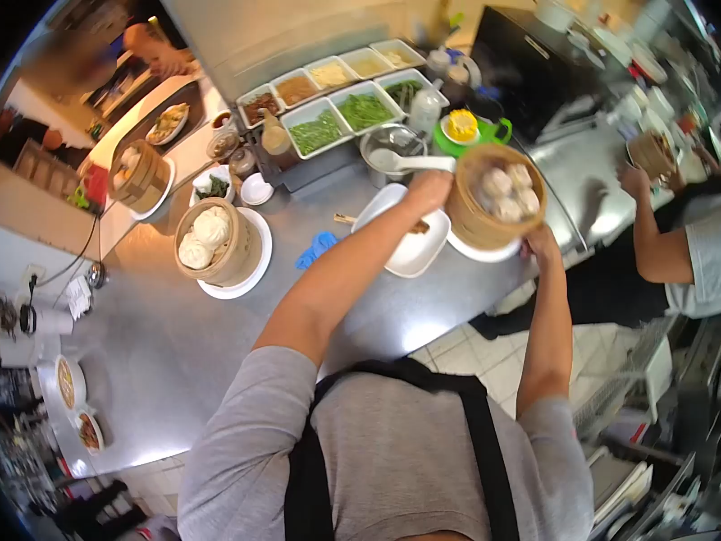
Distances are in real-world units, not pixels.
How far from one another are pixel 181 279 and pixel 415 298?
50.4 centimetres

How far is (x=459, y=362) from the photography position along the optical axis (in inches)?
49.17

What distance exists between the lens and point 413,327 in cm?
50.4

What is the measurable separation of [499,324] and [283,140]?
121.0cm

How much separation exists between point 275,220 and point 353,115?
0.28 meters

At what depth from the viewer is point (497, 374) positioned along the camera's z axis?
1.15 meters

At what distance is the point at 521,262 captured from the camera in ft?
1.60

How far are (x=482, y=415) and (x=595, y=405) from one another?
1.69 metres

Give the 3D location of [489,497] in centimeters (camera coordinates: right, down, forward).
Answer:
(10.0, 17.8, 14.4)

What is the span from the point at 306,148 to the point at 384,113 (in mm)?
181

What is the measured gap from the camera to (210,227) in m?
0.40

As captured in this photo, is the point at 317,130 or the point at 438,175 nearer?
the point at 438,175

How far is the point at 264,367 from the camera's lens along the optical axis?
0.718 ft

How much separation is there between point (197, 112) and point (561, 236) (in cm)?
113.7

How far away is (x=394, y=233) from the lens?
1.178ft

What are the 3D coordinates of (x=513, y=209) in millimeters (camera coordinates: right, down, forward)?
(232, -97, 371)

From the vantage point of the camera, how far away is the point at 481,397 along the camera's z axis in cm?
24.8

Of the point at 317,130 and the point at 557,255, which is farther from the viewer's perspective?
the point at 317,130

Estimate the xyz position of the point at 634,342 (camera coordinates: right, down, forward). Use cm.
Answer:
(188.0, 46.6, 113.6)

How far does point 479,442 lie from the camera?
0.20 m
